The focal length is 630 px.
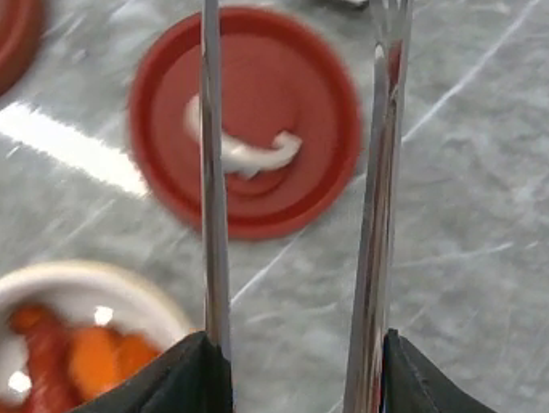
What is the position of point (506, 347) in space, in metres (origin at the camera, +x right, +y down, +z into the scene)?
(0.127, 0.077, 0.332)

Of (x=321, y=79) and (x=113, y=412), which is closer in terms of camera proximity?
(x=113, y=412)

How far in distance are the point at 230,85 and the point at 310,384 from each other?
0.507ft

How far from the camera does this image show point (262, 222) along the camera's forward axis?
1.018ft

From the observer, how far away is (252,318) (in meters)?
0.317

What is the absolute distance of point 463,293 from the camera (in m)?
0.334

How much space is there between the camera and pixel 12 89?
12.58 inches

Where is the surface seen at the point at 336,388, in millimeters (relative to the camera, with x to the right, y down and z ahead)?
(32, 94, 318)

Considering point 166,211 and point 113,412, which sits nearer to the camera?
point 113,412

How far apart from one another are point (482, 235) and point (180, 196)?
163mm

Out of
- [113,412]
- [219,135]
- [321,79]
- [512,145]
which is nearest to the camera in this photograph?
[113,412]

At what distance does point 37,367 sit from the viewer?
25.8 centimetres

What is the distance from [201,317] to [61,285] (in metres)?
0.075

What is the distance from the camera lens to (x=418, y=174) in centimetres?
34.0

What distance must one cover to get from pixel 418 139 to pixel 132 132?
149 mm

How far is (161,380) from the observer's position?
0.111 metres

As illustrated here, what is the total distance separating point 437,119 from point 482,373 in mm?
140

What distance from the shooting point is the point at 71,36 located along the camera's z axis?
0.327 m

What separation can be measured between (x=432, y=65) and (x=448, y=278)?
4.62 inches

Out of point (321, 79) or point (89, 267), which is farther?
point (321, 79)

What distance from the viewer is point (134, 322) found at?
275 mm

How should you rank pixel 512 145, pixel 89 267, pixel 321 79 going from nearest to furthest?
pixel 89 267 → pixel 321 79 → pixel 512 145

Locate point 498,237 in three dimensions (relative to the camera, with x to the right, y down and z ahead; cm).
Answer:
(12.4, 1.7, 34.1)
